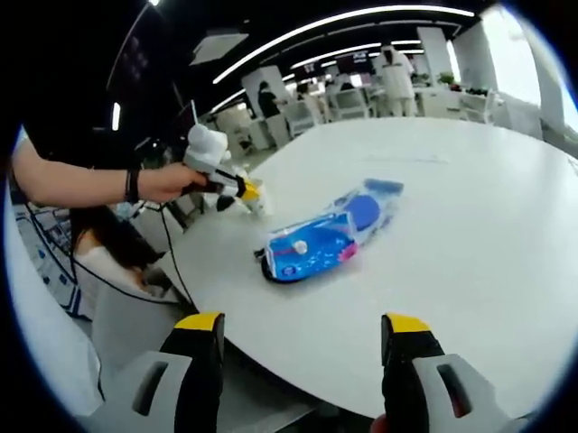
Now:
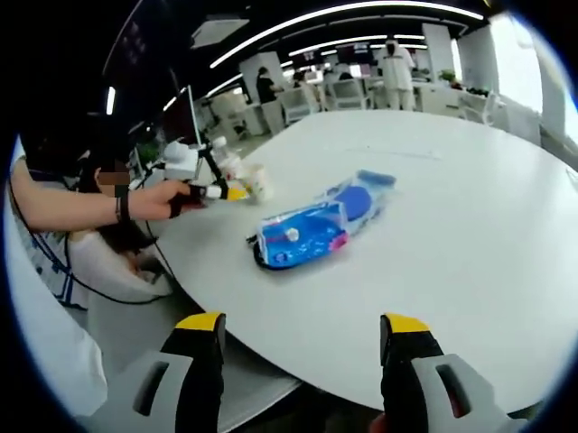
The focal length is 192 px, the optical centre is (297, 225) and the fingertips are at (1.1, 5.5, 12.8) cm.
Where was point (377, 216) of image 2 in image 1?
[387, 225]
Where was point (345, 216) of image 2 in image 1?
[354, 226]
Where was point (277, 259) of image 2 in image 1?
[286, 272]
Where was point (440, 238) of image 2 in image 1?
[450, 242]
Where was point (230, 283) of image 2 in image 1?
[238, 297]
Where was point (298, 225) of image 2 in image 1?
[306, 238]
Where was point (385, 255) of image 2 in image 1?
[395, 264]
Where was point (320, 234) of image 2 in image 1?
[328, 245]
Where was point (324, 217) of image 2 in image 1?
[332, 228]
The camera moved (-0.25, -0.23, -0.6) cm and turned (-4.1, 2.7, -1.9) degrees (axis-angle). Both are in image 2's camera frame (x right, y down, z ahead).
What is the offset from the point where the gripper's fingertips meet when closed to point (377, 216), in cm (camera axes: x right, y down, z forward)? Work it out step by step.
Same point in image 1: (387, 225)
Lens distortion: small
With the camera's turn undone = (387, 225) rotated by (4.1, -2.7, 1.9) degrees = (377, 214)
Shift in y = 214 - 216 = -2 px, too small to triangulate
Depth ≈ 32.3 cm
Right of the camera ≈ 14.4 cm
Down from the camera ≈ -1.5 cm
Offset = (right, down, depth) - fingertips = (14.4, -1.5, 32.3) - (1.1, 5.5, 12.8) = (13.3, -7.0, 19.5) cm
If I closed now, would that point be between the fingertips? no
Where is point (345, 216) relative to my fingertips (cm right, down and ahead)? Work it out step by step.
Same point in image 1: (354, 226)
Lens distortion: small
With the camera's turn undone = (354, 226) rotated by (4.1, -2.7, 1.9) degrees = (345, 214)
Shift in y = 214 - 216 = -2 px, too small to triangulate
Depth ≈ 29.1 cm
Right of the camera ≈ 7.5 cm
Down from the camera ≈ -1.4 cm
Offset = (right, down, depth) - fingertips = (7.5, -1.4, 29.1) - (1.1, 5.5, 12.8) = (6.4, -6.9, 16.3) cm
If I closed now, would that point be between the fingertips? no
